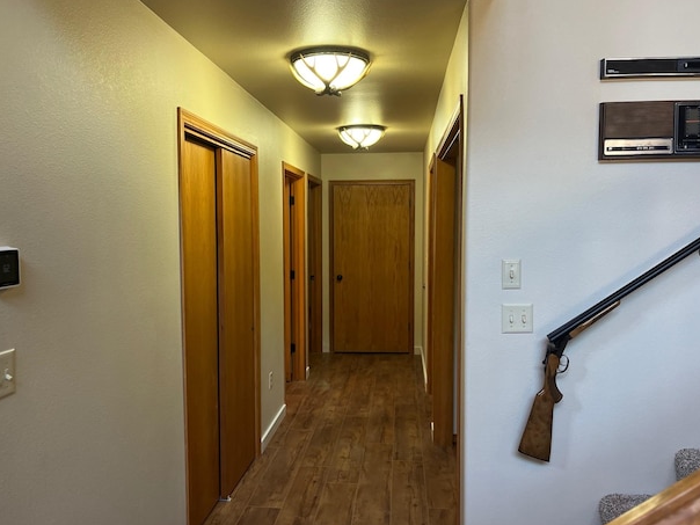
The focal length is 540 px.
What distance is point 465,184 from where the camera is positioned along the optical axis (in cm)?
198

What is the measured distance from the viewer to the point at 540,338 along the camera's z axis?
1.97 metres

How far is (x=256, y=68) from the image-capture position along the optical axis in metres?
2.68

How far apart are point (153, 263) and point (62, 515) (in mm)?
862

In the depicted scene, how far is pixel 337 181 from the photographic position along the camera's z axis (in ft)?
19.5

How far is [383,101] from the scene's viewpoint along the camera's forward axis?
3.41 m

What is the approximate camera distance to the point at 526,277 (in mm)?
1966

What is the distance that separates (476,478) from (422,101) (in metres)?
2.30

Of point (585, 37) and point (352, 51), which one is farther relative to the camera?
point (352, 51)

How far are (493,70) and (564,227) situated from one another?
2.03 feet

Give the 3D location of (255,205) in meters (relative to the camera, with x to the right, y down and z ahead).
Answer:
(-0.57, -0.34, 3.24)

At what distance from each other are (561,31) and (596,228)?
27.7 inches

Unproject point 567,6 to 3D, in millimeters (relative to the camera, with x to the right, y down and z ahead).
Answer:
(756, -892, 1874)

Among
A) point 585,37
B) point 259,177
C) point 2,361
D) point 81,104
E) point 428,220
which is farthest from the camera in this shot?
point 428,220

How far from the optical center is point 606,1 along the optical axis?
186cm

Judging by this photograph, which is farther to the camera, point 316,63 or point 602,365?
point 316,63

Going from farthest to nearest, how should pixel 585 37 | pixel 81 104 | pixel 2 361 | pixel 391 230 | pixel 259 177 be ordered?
1. pixel 391 230
2. pixel 259 177
3. pixel 585 37
4. pixel 81 104
5. pixel 2 361

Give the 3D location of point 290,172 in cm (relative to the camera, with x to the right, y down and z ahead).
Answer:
(-49, -74, 437)

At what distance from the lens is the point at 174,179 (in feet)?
7.06

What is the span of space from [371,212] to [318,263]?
2.69 feet

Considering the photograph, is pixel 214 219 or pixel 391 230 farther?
pixel 391 230

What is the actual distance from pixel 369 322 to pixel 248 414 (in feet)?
9.70

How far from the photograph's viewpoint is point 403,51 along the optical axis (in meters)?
2.43
